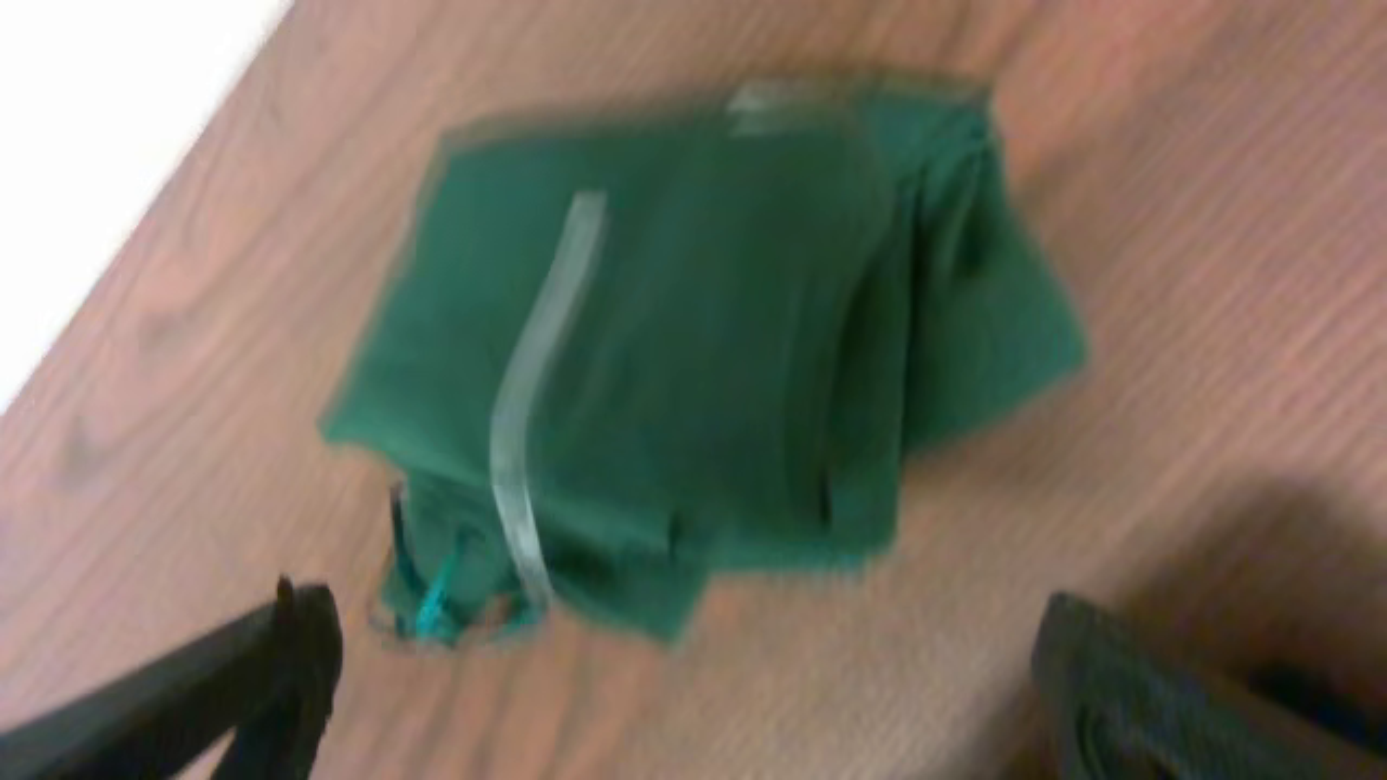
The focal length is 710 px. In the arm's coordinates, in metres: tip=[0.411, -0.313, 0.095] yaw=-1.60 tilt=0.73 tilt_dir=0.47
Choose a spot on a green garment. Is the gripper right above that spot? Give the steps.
Green garment: pixel (820, 321)
Where the gripper would land: (838, 589)
Offset right in the image ≈ 0.009 m (measured parallel to the ground, though from here the point appears left of the landing spot)
Offset up in the image ≈ 0.058 m
Image right, in the arm's axes = (cos(yaw), sin(yaw)) = (cos(-1.60), sin(-1.60)) = (-0.029, -1.000)
Image up, in the arm's axes = (-sin(yaw), cos(yaw)) = (1.000, -0.029)
Move = offset right * image right + offset up * image up = 0.009 * (-0.029, -1.000) + 0.058 * (1.000, -0.029) = (0.058, -0.011) m
Goal = tip + move = (0.411, -0.313) + (0.058, -0.011) = (0.469, -0.324) m
Length of the move = sqrt(0.058^2 + (-0.011)^2) = 0.059 m
Lined up (within 0.02 m)? 0.059 >= 0.02, so no
